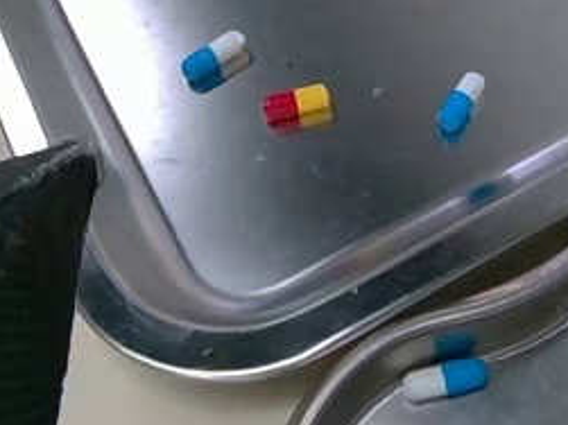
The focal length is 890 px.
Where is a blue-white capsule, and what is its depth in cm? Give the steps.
Location: (465, 376)
Opposite edges: (404, 387), (487, 372)
Size in pixels = √((487 - 404)² + (387 - 372)²) = 84 px
Real size ≈ 2.0 cm
Depth = focal length · real size / size in pixels = 890 · 2.0 / 84 = 21.2 cm
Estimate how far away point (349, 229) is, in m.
0.238
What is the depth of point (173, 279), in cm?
22.8
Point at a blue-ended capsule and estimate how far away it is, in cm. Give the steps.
Location: (209, 59)
Opposite edges: (185, 77), (243, 34)
Size in pixels = √((243 - 185)² + (77 - 34)²) = 72 px
Real size ≈ 2.2 cm
Depth = focal length · real size / size in pixels = 890 · 2.2 / 72 = 27.2 cm
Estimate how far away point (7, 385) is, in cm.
7.5
